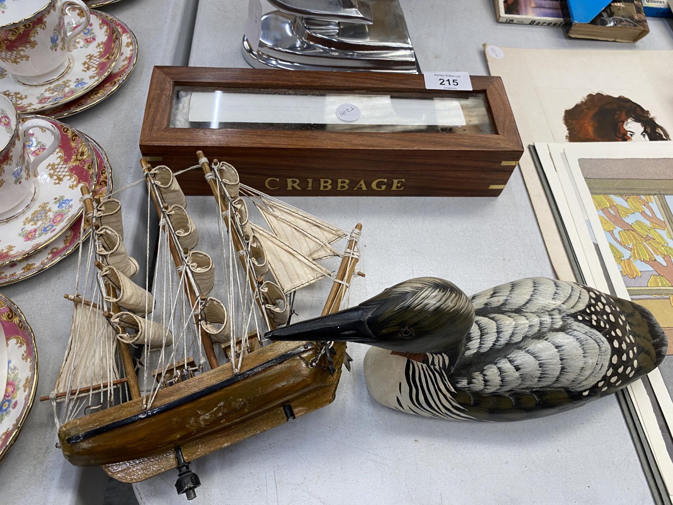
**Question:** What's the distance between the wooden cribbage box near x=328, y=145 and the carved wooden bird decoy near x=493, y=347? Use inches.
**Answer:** Roughly 10.5 inches.

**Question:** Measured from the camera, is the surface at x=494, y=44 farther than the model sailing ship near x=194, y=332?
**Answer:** Yes.

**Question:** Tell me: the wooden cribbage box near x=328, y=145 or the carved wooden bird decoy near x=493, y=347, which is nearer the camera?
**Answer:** The carved wooden bird decoy.

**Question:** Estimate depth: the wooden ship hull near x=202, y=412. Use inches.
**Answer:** Roughly 20.4 inches.

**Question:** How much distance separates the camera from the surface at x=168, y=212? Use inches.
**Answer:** Roughly 23.8 inches.

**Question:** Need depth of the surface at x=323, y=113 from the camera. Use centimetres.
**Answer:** Roughly 72.5 centimetres.

